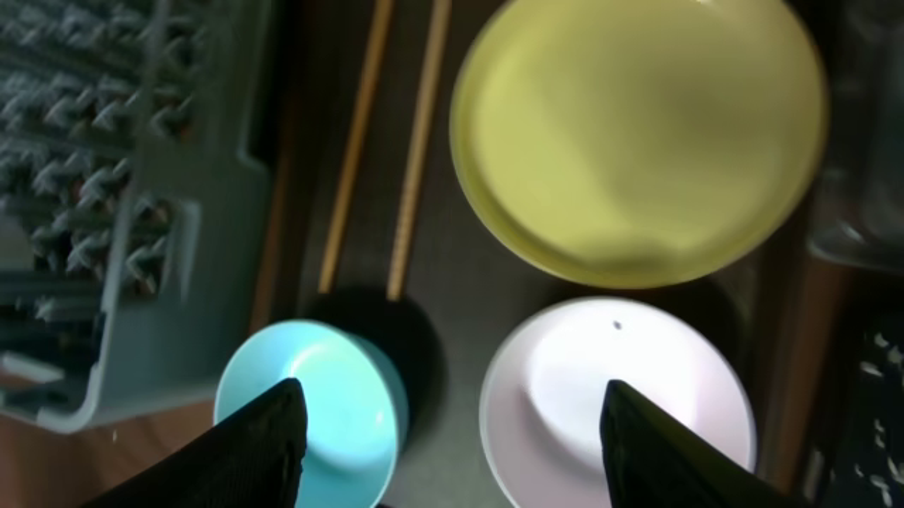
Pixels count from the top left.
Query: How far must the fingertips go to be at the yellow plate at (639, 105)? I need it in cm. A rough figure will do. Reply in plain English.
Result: About 23cm from the yellow plate.
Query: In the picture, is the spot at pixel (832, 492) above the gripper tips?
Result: No.
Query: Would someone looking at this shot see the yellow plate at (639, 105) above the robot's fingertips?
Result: Yes.
